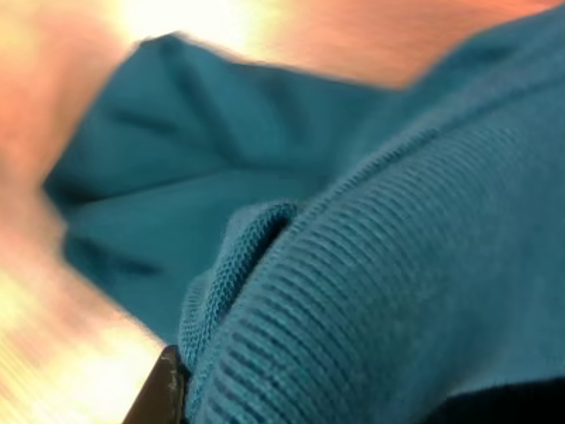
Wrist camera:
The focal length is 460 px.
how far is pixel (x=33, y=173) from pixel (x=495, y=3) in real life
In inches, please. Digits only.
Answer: 12.3
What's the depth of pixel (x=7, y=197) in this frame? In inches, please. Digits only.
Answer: 13.1
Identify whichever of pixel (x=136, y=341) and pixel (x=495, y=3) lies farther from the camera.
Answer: pixel (x=136, y=341)
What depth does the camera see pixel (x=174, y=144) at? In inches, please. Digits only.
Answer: 10.2
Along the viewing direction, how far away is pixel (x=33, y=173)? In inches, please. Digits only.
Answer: 12.7
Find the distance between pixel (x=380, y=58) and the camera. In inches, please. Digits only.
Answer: 9.9
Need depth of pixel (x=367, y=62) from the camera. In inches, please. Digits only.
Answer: 9.9
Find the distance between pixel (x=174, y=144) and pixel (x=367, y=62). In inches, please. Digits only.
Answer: 4.5
